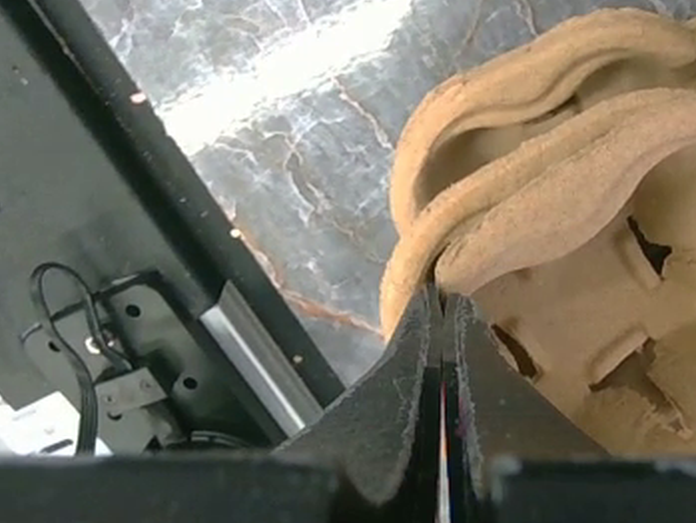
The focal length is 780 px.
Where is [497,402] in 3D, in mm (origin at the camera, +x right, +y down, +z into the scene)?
(18, 17, 94)

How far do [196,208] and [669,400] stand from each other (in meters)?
0.206

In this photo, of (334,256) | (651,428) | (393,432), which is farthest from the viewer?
(334,256)

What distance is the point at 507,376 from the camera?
10.3 cm

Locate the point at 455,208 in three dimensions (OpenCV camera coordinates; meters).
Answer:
(0.024, -0.012, 0.173)

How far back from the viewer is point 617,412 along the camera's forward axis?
19.1 cm

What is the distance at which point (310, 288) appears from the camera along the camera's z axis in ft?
1.066

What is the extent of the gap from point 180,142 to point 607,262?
0.555 ft

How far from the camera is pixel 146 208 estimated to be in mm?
319

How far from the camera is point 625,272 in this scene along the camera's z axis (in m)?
0.203

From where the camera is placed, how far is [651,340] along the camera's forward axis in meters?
0.204

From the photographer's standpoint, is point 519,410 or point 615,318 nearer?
point 519,410

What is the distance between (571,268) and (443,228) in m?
0.046

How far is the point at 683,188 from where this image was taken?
0.193 m

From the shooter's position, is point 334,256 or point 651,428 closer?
point 651,428

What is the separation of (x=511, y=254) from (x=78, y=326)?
0.236 m

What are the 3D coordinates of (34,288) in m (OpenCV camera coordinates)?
(-0.115, 0.009, 0.308)

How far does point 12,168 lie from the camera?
31.5 centimetres

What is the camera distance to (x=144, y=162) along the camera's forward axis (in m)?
0.316

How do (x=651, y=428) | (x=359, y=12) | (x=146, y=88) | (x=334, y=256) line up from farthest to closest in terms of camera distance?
1. (x=334, y=256)
2. (x=146, y=88)
3. (x=359, y=12)
4. (x=651, y=428)

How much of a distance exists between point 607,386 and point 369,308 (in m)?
0.141

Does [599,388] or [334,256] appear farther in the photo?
[334,256]

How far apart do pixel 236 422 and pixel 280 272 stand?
0.074 metres
